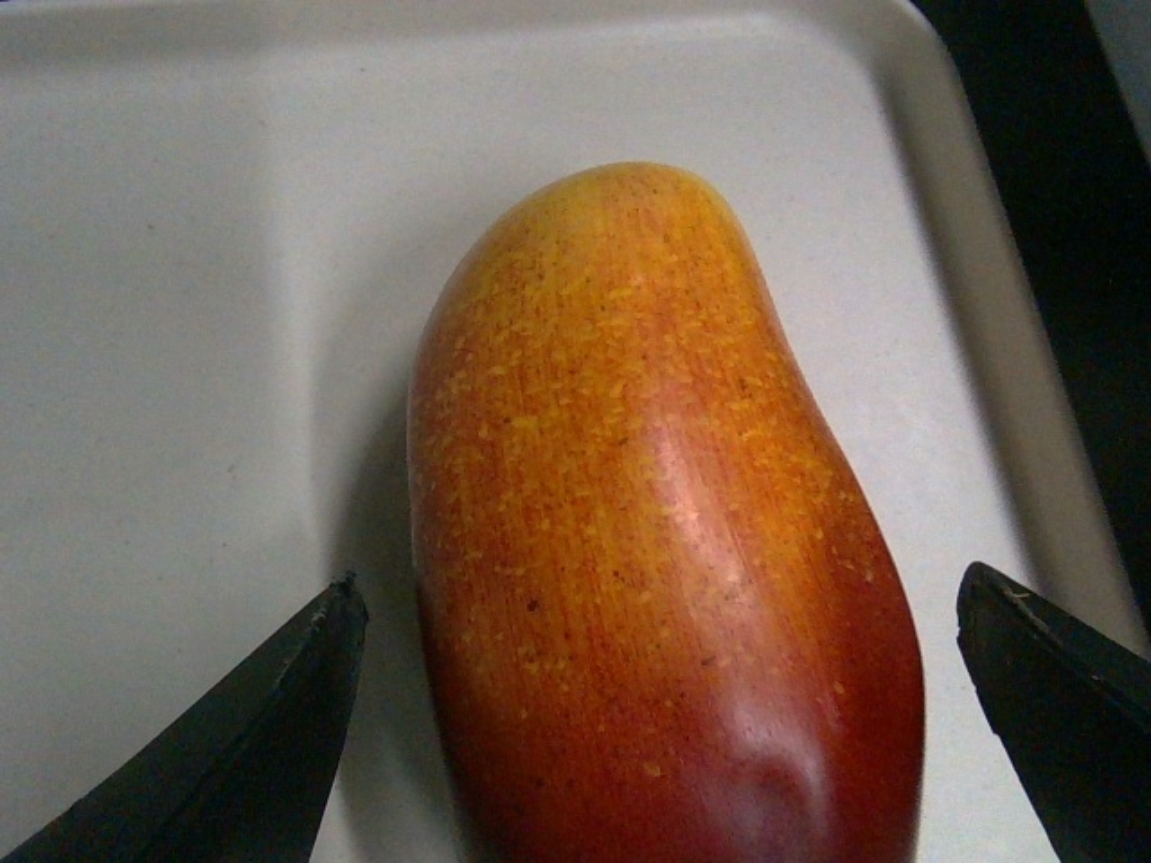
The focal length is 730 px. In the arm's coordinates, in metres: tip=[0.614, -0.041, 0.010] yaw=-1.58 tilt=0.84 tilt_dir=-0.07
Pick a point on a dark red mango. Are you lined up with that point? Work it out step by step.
Dark red mango: pixel (657, 542)
Spot straight below the gripper: (653, 611)
Offset right in the image ≈ -0.004 m
Offset up in the image ≈ 0.004 m
Image right, in the arm's axes = (cos(yaw), sin(yaw)) = (cos(-1.58), sin(-1.58)) = (-0.009, -1.000)
Image up, in the arm's axes = (-sin(yaw), cos(yaw)) = (1.000, -0.009)
Move = offset right × image right + offset up × image up = -0.004 × (-0.009, -1.000) + 0.004 × (1.000, -0.009) = (0.004, 0.004) m
Goal = tip + move = (0.614, -0.041) + (0.004, 0.004) = (0.618, -0.037) m
Distance to move = √(0.004² + 0.004²) = 0.006 m
Lined up (within 0.02 m)? 0.006 < 0.02, so yes
